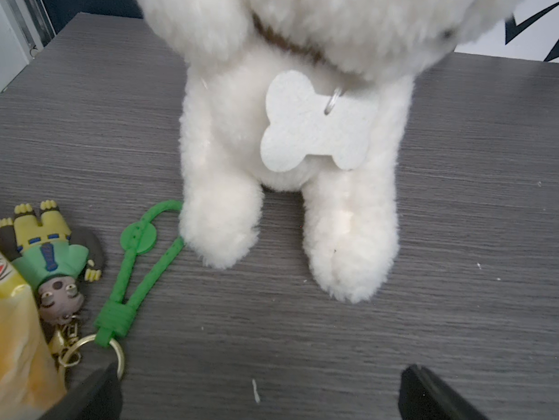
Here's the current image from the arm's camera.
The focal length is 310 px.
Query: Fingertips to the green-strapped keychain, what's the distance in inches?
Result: 3.9
